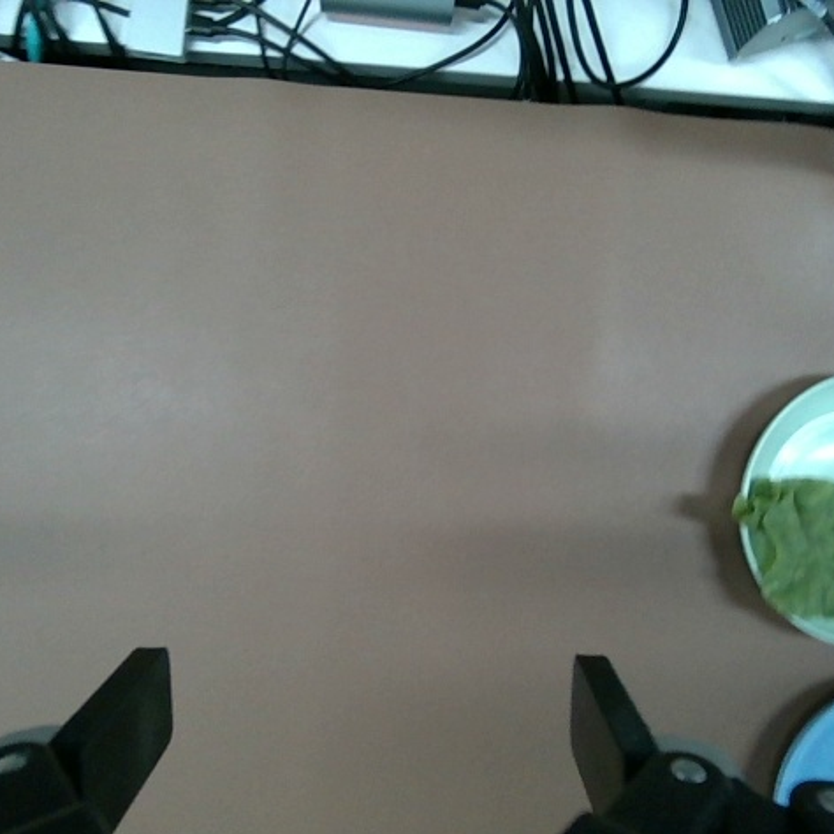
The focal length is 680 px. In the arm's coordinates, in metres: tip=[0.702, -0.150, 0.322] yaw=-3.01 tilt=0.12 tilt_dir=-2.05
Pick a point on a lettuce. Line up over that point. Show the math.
Lettuce: pixel (810, 548)
Going straight down, the gripper lands at: (370, 524)
Gap right in the picture ~ 0.317 m
Gap up in the picture ~ -0.023 m
Picture right, in the arm's axes = (cos(yaw), sin(yaw)) = (cos(-3.01), sin(-3.01)) = (-0.991, -0.131)
Picture up, in the arm's axes = (-sin(yaw), cos(yaw)) = (0.131, -0.991)
Move = gap right * picture right + gap up * picture up = 0.317 * (-0.991, -0.131) + (-0.023) * (0.131, -0.991) = (-0.317, -0.019) m
Target = tip + move = (0.702, -0.150) + (-0.317, -0.019) = (0.385, -0.169) m
Length of the move = sqrt((-0.317)**2 + (-0.019)**2) = 0.318 m
Lined up to begin with (within 0.02 m)? 0.318 >= 0.02, so no
